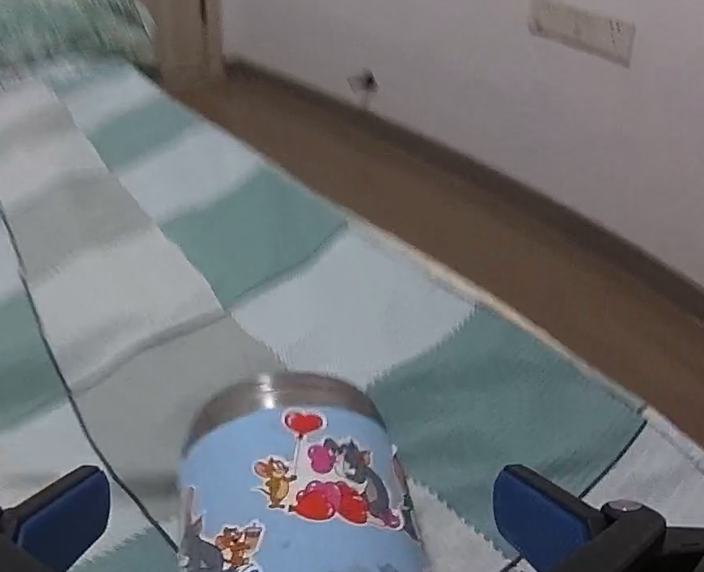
[request] Is the camera closer to point (467, 137) than to point (420, 421)?
[reply] Nope.
[request] What is the depth value of point (341, 40)? Give it in inches. Just the number.
[reply] 65.9
[request] Point (684, 244) is less than 100 in from camera, true?
[reply] Yep.
[request] Q: distance between point (467, 137) and point (420, 421)? Give it in inches. Just the number.
[reply] 51.5
[request] Estimate how far point (558, 82) lies from point (684, 244) in the physical scene. Give it in inches. Just the number.
[reply] 16.8
[request] Pick the farther one: point (23, 307) or point (137, 63).
[reply] point (137, 63)
[request] How far away does point (558, 82) sit from the point where this was shot? Give it in inches. Just the number.
[reply] 47.1
